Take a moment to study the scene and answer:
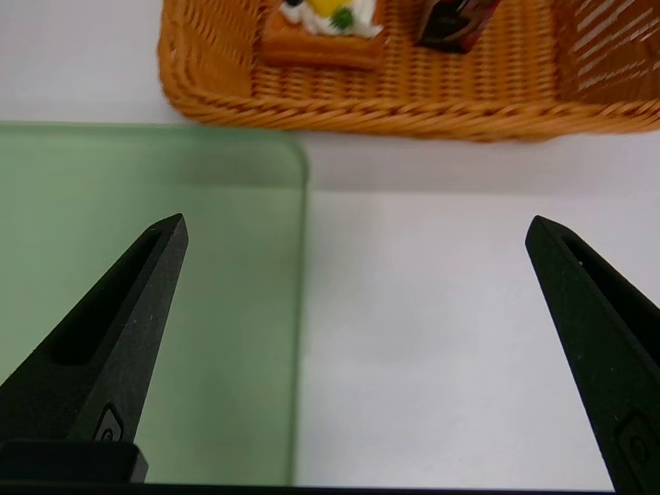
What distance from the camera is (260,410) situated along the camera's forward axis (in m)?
0.29

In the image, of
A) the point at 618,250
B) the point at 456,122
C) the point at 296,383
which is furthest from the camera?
the point at 618,250

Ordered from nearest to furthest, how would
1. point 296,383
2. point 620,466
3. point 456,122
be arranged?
1. point 620,466
2. point 456,122
3. point 296,383

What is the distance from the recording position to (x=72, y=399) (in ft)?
0.23

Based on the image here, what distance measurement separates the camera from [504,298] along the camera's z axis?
31.3 cm

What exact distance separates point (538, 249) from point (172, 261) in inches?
3.88

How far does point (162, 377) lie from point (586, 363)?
26.3 centimetres

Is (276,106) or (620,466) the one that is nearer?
(620,466)

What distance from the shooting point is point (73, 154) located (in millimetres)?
336

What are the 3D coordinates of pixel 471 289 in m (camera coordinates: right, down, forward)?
(0.099, 0.029, 0.315)

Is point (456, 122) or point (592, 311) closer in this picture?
point (592, 311)

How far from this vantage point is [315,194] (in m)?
0.33

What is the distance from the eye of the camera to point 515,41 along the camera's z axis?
0.34 metres

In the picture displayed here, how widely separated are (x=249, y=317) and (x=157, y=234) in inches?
7.77

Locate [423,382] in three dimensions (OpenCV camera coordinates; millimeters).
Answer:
(61, 89, 296)

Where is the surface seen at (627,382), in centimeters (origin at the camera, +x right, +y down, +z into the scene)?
(5.5, 2.5, 8.4)

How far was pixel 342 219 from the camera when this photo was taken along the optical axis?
1.075 feet

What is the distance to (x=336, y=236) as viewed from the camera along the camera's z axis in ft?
1.06

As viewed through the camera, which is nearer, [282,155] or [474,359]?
[474,359]

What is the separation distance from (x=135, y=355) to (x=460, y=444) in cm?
25.3

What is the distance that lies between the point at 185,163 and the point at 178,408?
0.18 m

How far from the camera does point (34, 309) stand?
0.989ft

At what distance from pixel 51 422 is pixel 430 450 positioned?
10.40 inches
